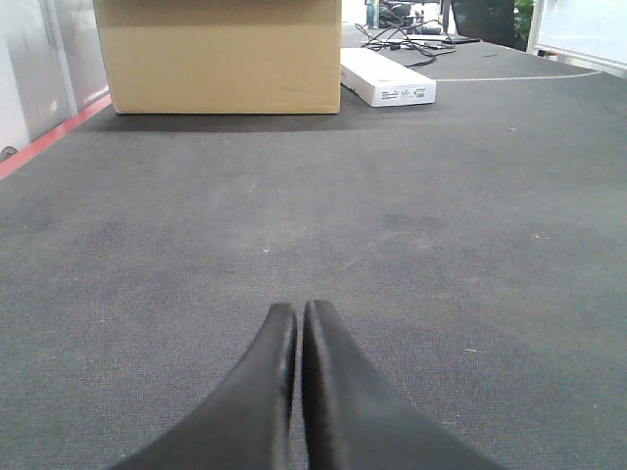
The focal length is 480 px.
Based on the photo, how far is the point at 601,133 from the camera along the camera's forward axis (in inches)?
32.22

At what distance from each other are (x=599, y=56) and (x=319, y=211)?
4.348 feet

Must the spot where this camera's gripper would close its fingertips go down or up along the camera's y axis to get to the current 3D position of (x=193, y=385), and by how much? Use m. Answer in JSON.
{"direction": "down", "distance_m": 0.078}

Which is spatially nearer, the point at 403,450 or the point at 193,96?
the point at 403,450

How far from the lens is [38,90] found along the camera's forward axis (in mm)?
945

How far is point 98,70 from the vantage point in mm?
1241

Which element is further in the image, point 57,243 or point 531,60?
point 531,60

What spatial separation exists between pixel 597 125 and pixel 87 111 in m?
1.054

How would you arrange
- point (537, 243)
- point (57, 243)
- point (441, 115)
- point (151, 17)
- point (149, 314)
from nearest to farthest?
1. point (149, 314)
2. point (537, 243)
3. point (57, 243)
4. point (441, 115)
5. point (151, 17)

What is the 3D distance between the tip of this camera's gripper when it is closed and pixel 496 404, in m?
0.221

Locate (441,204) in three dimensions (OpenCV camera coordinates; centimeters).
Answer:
(15.4, -1.0, 53.8)

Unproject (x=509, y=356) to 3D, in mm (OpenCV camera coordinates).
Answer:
(137, 95, 323)

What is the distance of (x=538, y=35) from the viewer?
1771 mm

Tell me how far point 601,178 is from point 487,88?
626 mm

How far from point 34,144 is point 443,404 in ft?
2.751

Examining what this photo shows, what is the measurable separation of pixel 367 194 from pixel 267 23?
19.49 inches

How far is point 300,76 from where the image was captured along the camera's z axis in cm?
95.4

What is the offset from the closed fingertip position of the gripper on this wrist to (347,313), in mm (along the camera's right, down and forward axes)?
(33, 46, 246)

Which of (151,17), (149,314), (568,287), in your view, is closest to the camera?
(149,314)

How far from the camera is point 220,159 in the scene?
67.3 cm

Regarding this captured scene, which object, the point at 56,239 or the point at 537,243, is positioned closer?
the point at 537,243

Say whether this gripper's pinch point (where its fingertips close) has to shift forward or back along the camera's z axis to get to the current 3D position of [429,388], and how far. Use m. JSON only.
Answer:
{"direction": "forward", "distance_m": 0.181}

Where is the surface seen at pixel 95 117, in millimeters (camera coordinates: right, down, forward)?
(-418, -192, 982)

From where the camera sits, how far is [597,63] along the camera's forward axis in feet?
4.721

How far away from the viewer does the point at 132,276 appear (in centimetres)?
44.9

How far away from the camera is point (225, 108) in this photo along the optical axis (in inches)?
31.80

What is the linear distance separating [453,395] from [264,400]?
0.875ft
